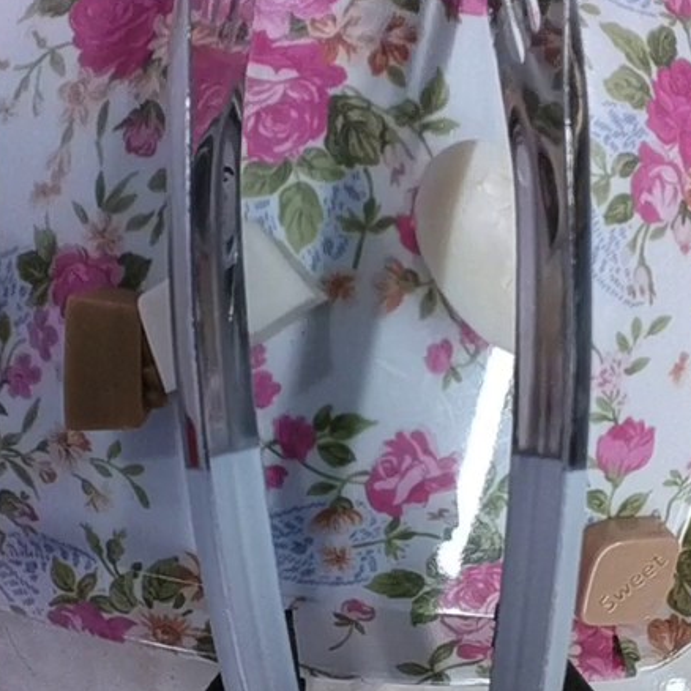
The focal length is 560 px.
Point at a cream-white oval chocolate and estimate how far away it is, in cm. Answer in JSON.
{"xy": [466, 205], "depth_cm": 8.8}
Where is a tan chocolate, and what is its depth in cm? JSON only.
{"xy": [630, 552], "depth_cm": 11.3}
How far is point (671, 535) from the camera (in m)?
0.115
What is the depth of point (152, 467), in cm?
10.7
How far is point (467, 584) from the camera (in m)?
0.121
